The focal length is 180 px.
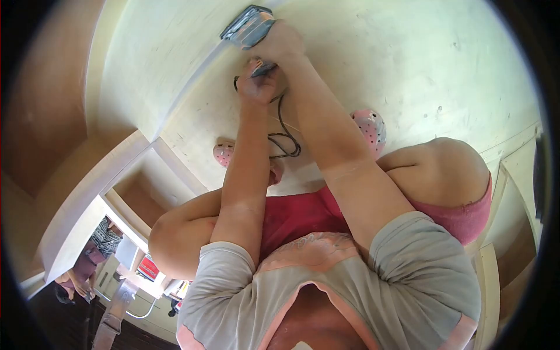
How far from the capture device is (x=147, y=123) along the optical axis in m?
0.559

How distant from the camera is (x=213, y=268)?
0.731ft

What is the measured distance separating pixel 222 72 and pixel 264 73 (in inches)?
6.59

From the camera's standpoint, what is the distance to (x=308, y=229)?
0.334m

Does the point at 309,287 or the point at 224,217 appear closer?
the point at 309,287

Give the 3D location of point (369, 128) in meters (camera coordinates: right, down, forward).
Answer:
(0.226, -0.117, 0.373)

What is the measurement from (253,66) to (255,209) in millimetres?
298

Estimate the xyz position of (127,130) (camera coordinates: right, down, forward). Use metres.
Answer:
(-0.702, -0.223, 0.621)

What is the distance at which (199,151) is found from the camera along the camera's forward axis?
0.685m

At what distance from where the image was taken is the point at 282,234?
34.3 centimetres

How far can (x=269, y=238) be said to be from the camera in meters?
0.345

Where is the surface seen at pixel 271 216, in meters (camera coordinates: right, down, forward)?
(-0.006, 0.086, 0.384)

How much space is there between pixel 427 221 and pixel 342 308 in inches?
4.73

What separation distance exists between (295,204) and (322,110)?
0.228 metres

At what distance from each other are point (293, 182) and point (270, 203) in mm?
207

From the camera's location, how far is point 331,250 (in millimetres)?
220

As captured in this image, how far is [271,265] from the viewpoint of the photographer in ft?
0.763

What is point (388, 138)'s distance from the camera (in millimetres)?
411

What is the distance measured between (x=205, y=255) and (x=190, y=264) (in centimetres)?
3.3
